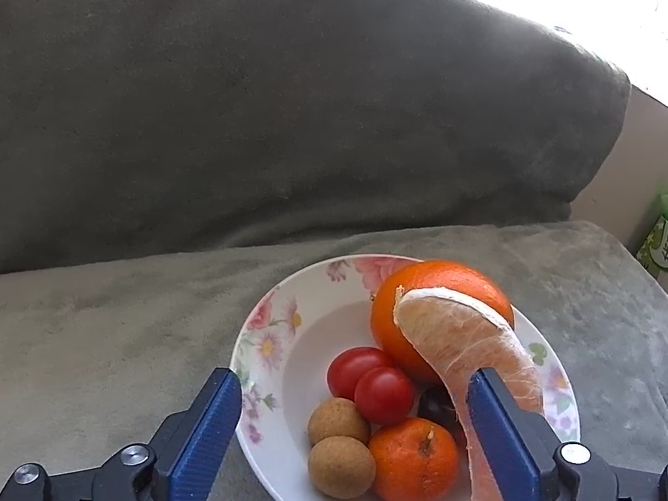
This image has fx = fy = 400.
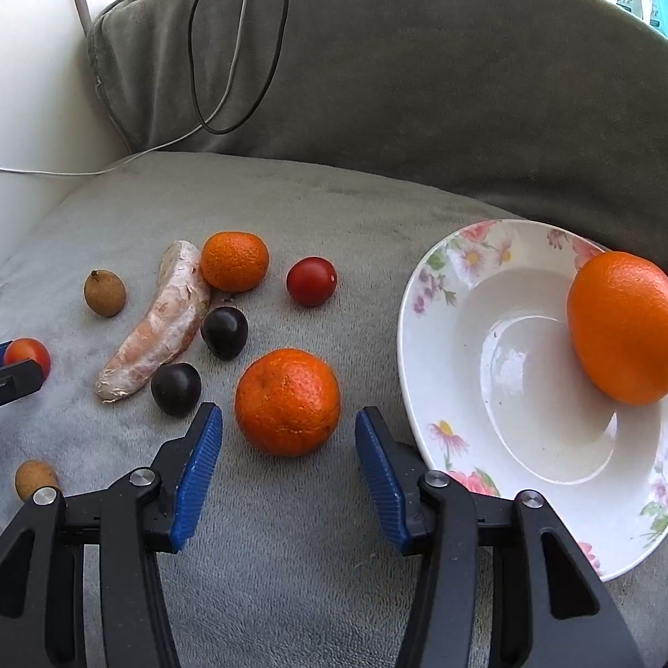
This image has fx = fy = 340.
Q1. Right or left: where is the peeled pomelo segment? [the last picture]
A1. left

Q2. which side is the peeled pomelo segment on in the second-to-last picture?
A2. right

